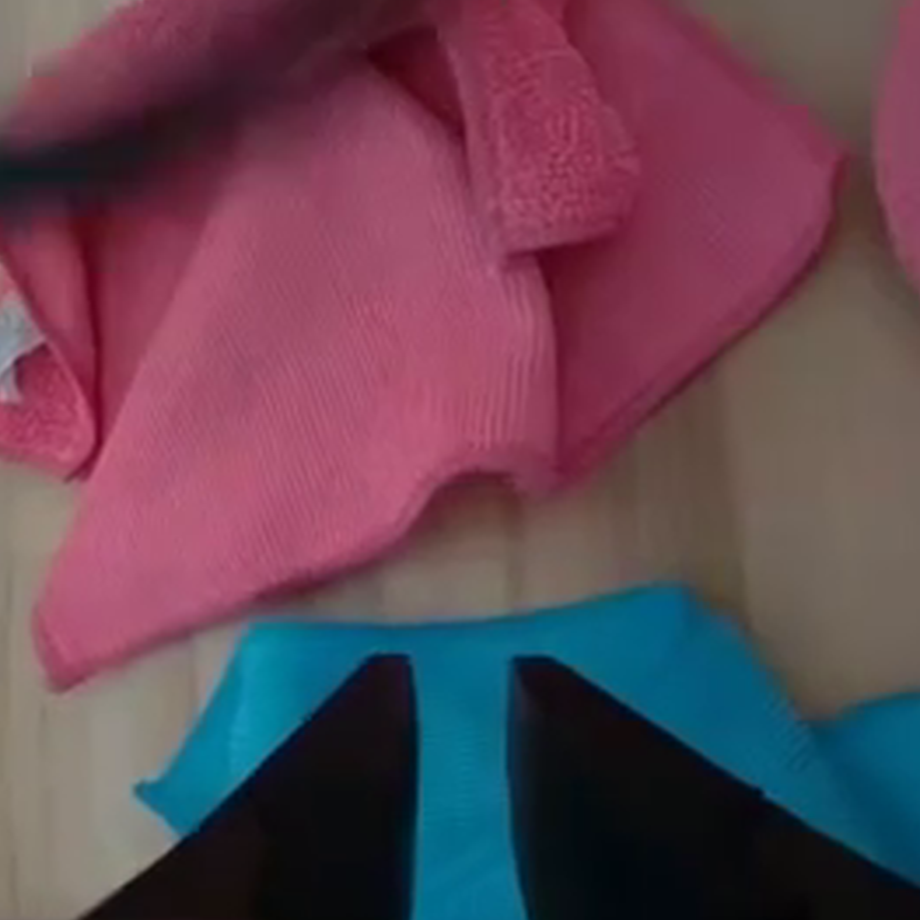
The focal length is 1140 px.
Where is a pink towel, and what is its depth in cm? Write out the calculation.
Location: (393, 306)
Opposite edges: (81, 483), (728, 53)
Apparent size = √((728 - 81)² + (483 - 53)²) = 777 px
Real size ≈ 18.7 cm
Distance from the camera = focal length × real size / apparent size = 1140 × 18.7 / 777 = 27.4 cm
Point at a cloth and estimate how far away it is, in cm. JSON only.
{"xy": [893, 774], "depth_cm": 19.6}
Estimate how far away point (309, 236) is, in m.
0.27
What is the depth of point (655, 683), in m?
0.22
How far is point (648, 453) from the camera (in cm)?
23.3
